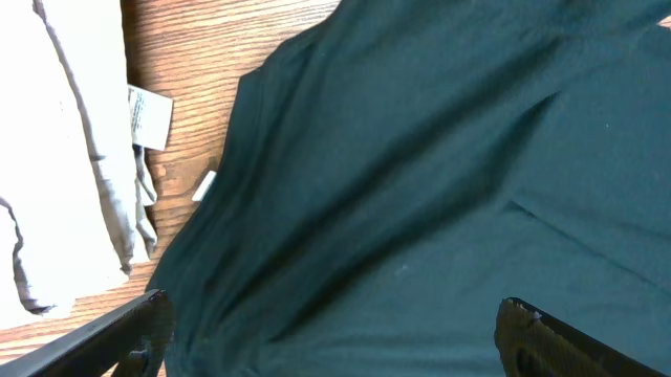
Operator: How big is the gap between the gripper tips and the small white label seen at (150, 105) in inches? Answer in JSON.
Robot: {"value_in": 8.1}
Operator: For alignment with the cloth seen at (441, 183), would you move the gripper left or right? Answer in JSON.
Robot: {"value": "right"}
Operator: Project the fingertip-to-cloth seen at (441, 183) vector onto the approach axis: how long is it in inches? Answer in JSON.
Robot: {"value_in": 6.4}
